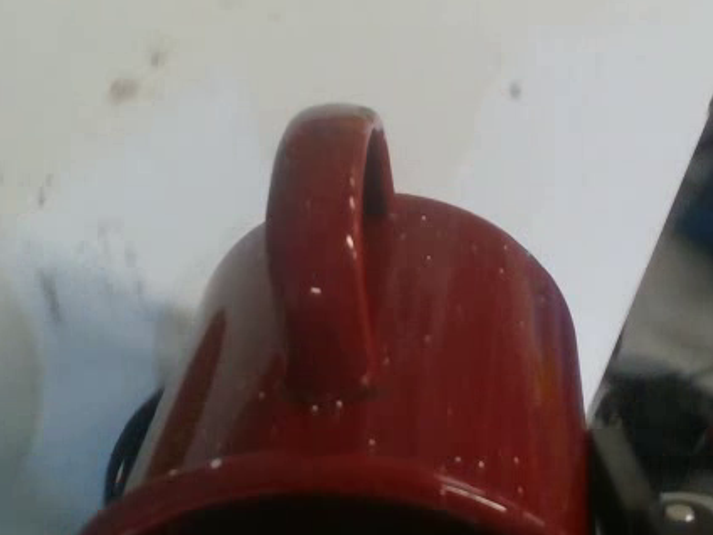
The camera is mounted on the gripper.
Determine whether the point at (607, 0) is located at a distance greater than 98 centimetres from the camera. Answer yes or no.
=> No.
